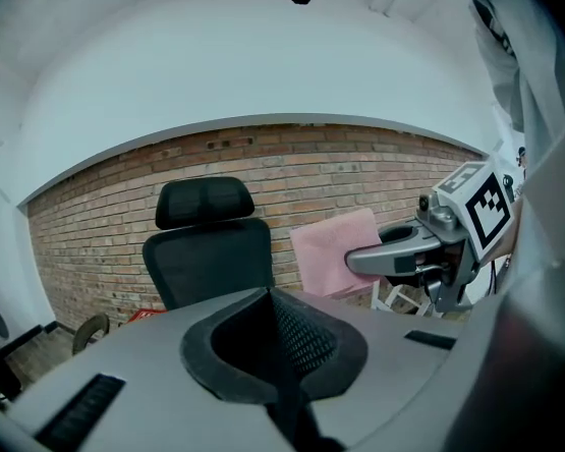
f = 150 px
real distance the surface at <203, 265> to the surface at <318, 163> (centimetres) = 71.0
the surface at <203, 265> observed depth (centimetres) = 55.2
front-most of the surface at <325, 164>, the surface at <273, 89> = surface at <273, 89>
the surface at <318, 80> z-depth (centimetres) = 54.3
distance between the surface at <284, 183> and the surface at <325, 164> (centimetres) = 24.1
